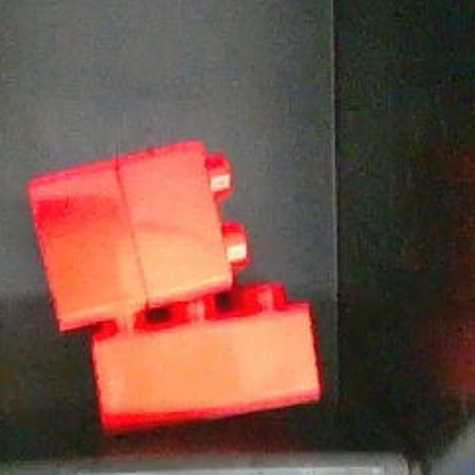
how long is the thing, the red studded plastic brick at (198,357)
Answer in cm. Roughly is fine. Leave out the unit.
5
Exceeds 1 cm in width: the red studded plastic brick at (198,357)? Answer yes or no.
yes
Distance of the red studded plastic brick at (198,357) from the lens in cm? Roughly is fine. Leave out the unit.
17
